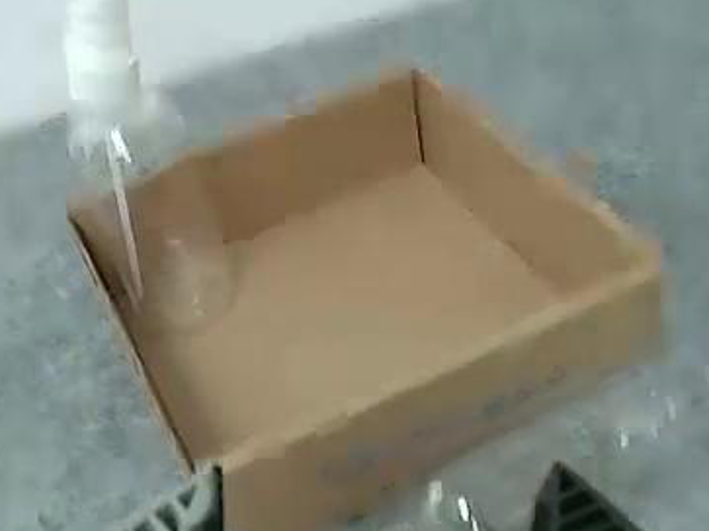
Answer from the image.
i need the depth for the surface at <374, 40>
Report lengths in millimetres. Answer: ~509 millimetres
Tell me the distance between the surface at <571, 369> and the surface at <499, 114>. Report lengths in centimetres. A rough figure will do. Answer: ~19 centimetres
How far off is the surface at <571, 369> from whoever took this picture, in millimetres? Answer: ~277 millimetres
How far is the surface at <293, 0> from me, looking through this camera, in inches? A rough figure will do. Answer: ~20 inches
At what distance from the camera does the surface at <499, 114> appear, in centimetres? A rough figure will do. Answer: ~44 centimetres
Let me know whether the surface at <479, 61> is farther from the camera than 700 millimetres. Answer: No
